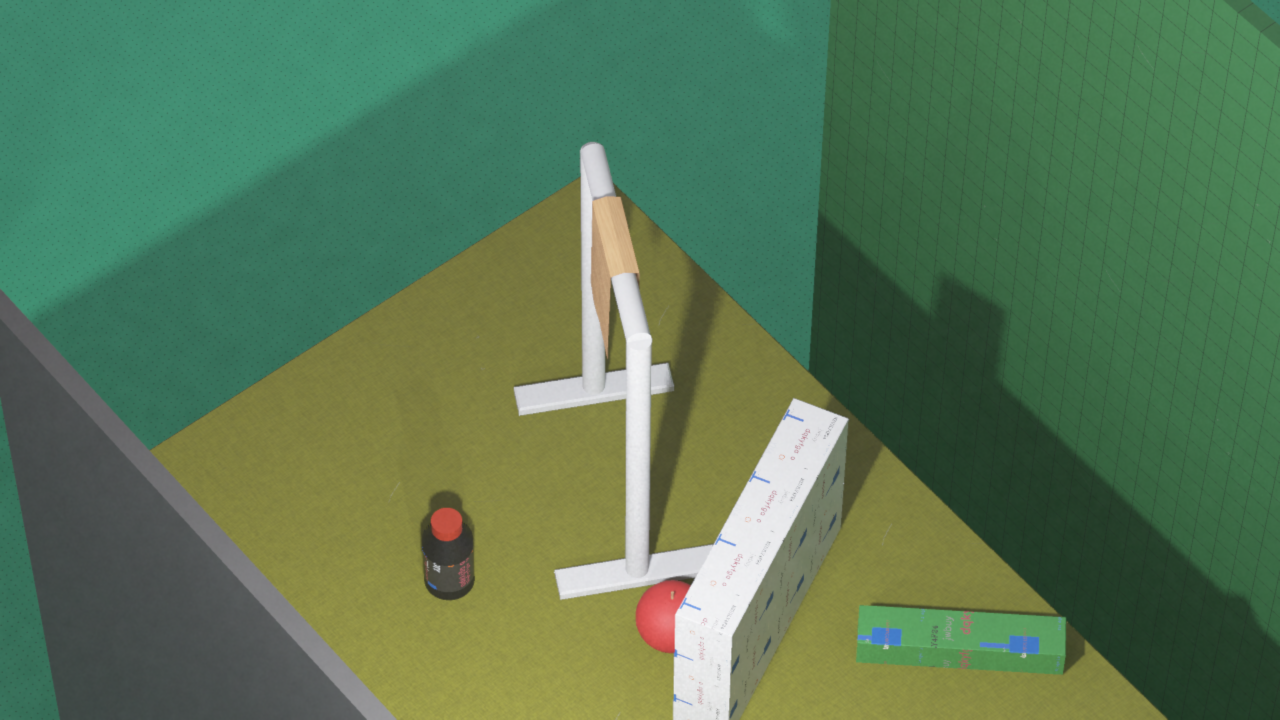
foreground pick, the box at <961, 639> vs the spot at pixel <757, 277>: the box at <961, 639>
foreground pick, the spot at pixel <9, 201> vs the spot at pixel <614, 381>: the spot at pixel <614, 381>
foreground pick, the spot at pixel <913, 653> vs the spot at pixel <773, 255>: the spot at pixel <913, 653>
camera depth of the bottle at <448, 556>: 4.4 meters
